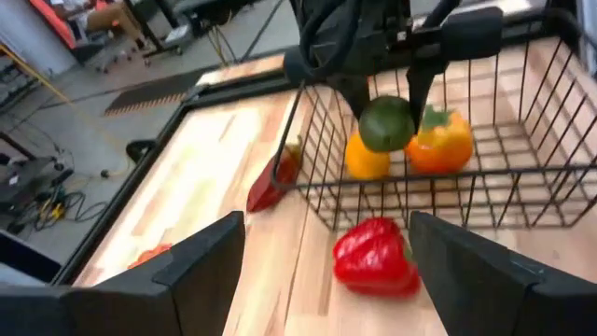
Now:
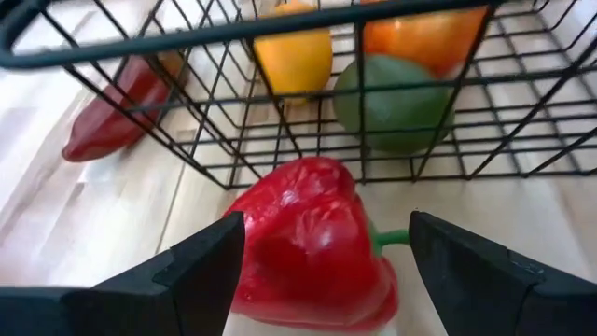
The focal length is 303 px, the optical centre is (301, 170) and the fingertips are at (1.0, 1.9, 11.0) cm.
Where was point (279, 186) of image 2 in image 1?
[362, 230]
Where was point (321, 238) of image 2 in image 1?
[382, 251]
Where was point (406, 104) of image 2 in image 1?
[433, 189]
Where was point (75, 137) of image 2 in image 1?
[251, 201]
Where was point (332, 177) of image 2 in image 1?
[388, 226]
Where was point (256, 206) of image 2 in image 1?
[351, 239]
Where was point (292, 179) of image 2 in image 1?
[369, 227]
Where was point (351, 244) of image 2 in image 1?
[396, 253]
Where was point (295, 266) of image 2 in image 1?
[369, 264]
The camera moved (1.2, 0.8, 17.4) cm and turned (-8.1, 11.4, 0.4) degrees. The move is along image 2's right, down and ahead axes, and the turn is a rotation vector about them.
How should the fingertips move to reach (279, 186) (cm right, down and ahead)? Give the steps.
In image 1: (362, 230)
Lens distortion: small, but the point shifts too little to triangulate reliably
Estimated depth ≈ 11.9 cm
Right of the camera = (x - centre x) · depth / focal length = (279 - 301) · 11.9 / 303 = -0.9 cm
Down from the camera = (y - centre y) · depth / focal length = (186 - 170) · 11.9 / 303 = 0.6 cm
From the fingertips = (right, down, depth) - fingertips = (-0.9, 0.6, 11.9) - (1.0, 1.9, 11.0) = (-1.9, -1.3, 0.9) cm
Would the fingertips close on that exact spot? maybe
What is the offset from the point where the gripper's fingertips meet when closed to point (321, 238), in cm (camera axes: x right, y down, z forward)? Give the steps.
In image 1: (382, 251)
Lens distortion: small
With the camera's turn undone = (382, 251) rotated by (8.1, -11.4, -0.4) degrees = (319, 204)
Disparity in y = 204 - 238 = -34 px
Pixels from centre = 204 - 170 = 34 px
Depth = (focal length · move down - pixels from centre · move ahead) / disparity = (303 · 0.8 - 34 · 17.4) / (-34) = (242.4 - 591.6) / (-34) = -349.2 / (-34) = 10.3 cm
Right of the camera = (x - centre x) · depth / focal length = (321 - 301) · 10.3 / 303 = 0.7 cm
Down from the camera = (y - centre y) · depth / focal length = (238 - 170) · 10.3 / 303 = 2.3 cm
From the fingertips = (right, down, depth) - fingertips = (0.7, 2.3, 10.3) - (1.0, 1.9, 11.0) = (-0.3, 0.4, -0.7) cm
Would the fingertips close on that exact spot? yes
